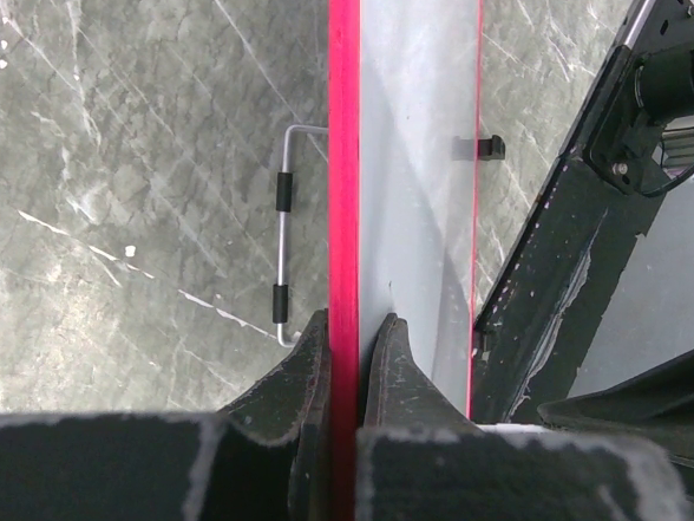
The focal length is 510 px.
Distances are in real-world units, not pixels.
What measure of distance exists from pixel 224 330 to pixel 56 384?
10.3 cm

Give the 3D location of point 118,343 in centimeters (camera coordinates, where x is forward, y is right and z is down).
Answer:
(32.7, -14.2, 5.2)

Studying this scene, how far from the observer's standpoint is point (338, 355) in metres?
0.113

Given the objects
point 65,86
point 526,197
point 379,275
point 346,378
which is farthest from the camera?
point 526,197

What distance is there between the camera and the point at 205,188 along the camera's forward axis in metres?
0.338

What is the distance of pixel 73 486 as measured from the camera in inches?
1.50

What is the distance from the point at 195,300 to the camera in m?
0.341

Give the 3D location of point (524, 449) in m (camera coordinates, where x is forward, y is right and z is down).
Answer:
(0.037, 0.013, 0.014)

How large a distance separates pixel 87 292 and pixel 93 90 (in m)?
0.121

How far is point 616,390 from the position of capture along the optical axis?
0.637ft

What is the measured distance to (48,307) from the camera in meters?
0.313

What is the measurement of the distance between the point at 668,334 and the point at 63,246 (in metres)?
0.544

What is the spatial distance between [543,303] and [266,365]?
0.247 metres

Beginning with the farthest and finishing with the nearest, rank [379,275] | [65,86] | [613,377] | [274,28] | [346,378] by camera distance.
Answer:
[613,377] > [274,28] > [65,86] > [379,275] > [346,378]

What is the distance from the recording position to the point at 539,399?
0.445 m

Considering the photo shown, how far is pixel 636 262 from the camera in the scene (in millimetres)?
479

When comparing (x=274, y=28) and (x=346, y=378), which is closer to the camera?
(x=346, y=378)

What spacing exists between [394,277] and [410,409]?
0.225 ft

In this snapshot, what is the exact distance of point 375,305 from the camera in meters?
0.130

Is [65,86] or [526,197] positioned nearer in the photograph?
[65,86]

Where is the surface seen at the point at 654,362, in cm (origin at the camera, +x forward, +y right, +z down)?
(49.9, 31.6, 10.4)

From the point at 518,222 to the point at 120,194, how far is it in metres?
0.305

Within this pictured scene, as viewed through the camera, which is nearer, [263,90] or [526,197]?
[263,90]
